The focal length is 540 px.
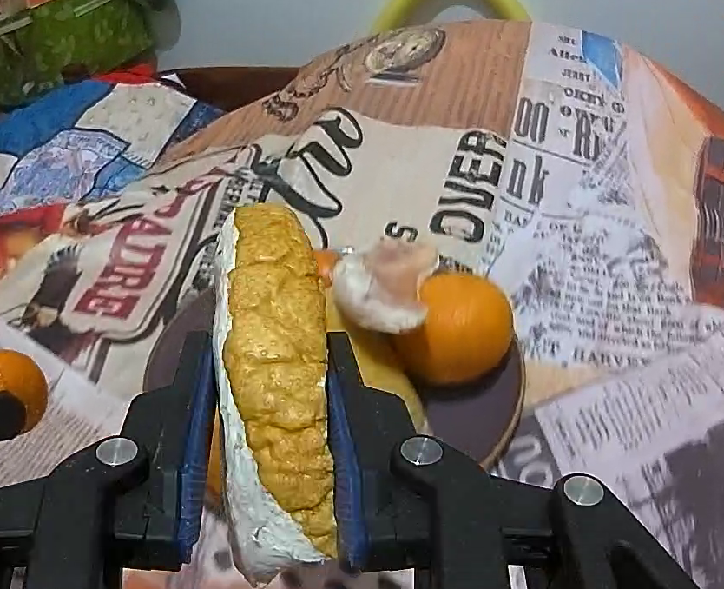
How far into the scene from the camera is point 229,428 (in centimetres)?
9.4

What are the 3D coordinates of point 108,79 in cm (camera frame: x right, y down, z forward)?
(-51.2, -43.8, 95.0)

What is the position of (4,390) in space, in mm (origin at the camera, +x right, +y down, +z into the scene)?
(-120, 38, 154)

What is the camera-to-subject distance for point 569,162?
0.43 metres

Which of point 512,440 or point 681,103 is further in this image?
point 681,103

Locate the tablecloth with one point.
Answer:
(711, 426)

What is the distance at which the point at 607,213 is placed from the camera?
386mm

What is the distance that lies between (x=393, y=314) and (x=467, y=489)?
0.485ft

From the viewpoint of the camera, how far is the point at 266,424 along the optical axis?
92mm

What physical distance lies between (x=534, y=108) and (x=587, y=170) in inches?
3.28

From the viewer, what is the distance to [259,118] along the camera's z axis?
22.88 inches

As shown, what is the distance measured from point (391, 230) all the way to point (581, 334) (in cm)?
15.5

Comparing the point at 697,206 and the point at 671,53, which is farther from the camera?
the point at 671,53

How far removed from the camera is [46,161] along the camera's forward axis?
2.610 ft

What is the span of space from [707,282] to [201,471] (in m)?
0.35

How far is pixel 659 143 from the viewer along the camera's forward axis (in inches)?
17.38

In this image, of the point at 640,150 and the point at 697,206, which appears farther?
the point at 640,150

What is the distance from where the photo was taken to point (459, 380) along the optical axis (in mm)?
255
